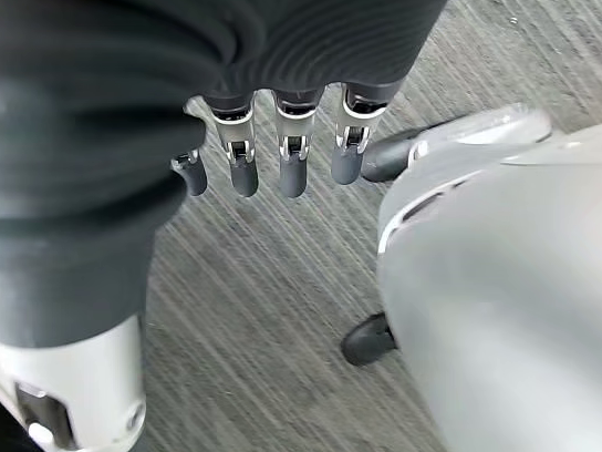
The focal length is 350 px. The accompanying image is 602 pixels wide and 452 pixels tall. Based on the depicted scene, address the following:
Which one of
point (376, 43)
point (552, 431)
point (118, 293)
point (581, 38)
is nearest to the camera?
point (118, 293)

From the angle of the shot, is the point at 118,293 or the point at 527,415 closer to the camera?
the point at 118,293

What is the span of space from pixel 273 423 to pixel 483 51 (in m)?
0.75

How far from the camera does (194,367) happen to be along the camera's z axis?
666 millimetres

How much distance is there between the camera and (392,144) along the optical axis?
1.876ft

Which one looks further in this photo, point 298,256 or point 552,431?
point 298,256

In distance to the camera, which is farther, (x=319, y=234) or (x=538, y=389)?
(x=319, y=234)

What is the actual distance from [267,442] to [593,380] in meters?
0.68

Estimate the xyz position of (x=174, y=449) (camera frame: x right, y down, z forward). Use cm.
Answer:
(-26.2, 46.4, 69.6)

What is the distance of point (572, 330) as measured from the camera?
155 millimetres

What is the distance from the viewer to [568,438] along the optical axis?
0.438 feet

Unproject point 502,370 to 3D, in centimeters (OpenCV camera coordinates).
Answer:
(9.0, 6.5, 16.2)

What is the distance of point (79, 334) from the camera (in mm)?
59

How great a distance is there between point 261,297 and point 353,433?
0.32 meters

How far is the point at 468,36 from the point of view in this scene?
1.873 feet

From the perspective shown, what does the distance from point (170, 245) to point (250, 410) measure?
1.181ft

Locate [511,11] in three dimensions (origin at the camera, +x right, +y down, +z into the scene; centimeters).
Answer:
(32.3, -32.9, 56.5)

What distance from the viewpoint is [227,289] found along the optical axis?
64.0 cm

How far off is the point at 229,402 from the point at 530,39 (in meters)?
0.81

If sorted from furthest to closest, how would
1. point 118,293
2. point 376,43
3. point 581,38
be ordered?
point 581,38 → point 376,43 → point 118,293

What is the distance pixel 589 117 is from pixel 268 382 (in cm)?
70.4

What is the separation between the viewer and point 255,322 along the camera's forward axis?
64.7cm

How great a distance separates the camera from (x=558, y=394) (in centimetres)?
14.4
